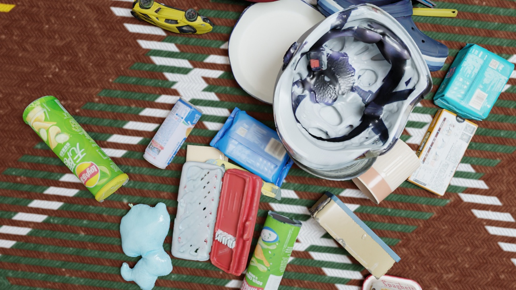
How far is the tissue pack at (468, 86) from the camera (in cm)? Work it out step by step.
Opposite edges: (491, 52), (458, 114)
Physical size across the view ≈ 13.4 cm
Size in the image = √((491 - 458)² + (114 - 52)²) = 70 px
Focal length ≈ 370 px
Depth = focal length × physical size / size in the image = 370 × 13.4 / 70 = 70.8 cm
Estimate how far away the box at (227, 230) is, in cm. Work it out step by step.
Opposite edges: (240, 169), (220, 269)
Physical size across the view ≈ 19.2 cm
Size in the image = √((240 - 220)² + (269 - 169)²) = 102 px
Depth = focal length × physical size / size in the image = 370 × 19.2 / 102 = 69.6 cm
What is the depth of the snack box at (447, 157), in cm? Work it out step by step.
Opposite edges: (458, 116), (422, 188)
Physical size across the view ≈ 15.5 cm
Size in the image = √((458 - 422)² + (188 - 116)²) = 80 px
Depth = focal length × physical size / size in the image = 370 × 15.5 / 80 = 71.7 cm
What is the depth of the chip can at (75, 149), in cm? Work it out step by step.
Opposite edges: (33, 101), (115, 191)
Physical size across the view ≈ 23.1 cm
Size in the image = √((115 - 33)² + (191 - 101)²) = 122 px
Depth = focal length × physical size / size in the image = 370 × 23.1 / 122 = 70.1 cm
